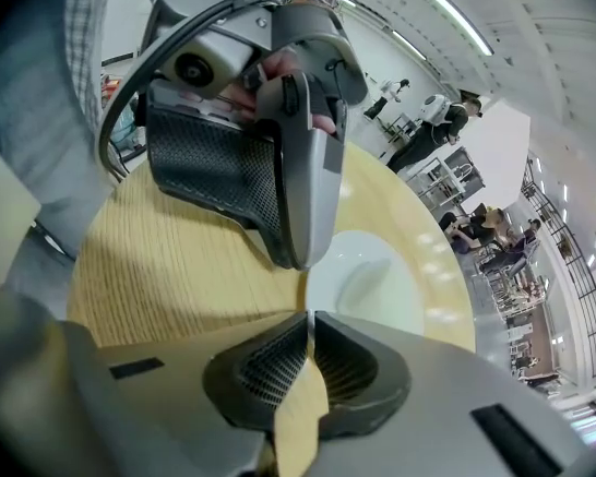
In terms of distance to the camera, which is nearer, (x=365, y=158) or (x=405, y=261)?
(x=405, y=261)

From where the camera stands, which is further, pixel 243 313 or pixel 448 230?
pixel 448 230

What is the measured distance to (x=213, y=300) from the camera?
0.328ft

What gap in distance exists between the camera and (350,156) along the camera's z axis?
27.4cm

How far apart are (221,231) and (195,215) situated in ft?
0.080

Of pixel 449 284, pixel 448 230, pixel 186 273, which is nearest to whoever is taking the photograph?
pixel 186 273

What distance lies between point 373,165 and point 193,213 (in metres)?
0.327

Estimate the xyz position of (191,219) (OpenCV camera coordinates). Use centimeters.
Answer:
(-8.2, -1.4, 11.6)

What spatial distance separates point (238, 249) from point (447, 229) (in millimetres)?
2582

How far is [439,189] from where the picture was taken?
7.806 ft

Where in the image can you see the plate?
(382, 282)

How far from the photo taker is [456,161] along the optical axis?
225.2 cm

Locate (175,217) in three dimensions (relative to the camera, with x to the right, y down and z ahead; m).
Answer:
(-0.093, -0.015, 0.111)

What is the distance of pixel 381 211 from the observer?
0.233 meters

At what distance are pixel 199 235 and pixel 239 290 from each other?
0.051m

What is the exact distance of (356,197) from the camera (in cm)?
22.0

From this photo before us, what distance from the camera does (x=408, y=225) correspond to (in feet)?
0.827

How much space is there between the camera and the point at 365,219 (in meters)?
0.204
